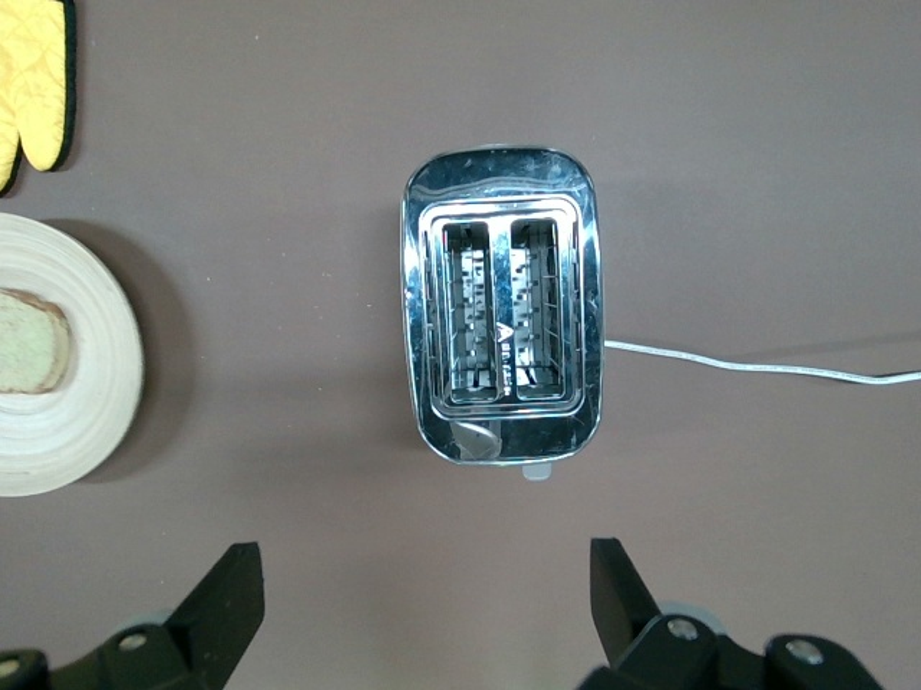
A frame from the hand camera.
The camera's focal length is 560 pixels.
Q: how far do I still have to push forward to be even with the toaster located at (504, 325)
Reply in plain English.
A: The approach-axis offset between the TCP and the toaster located at (504, 325) is 28.1 centimetres.
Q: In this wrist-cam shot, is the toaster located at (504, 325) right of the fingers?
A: yes
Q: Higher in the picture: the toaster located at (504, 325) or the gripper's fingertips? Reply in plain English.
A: The toaster located at (504, 325) is higher in the picture.
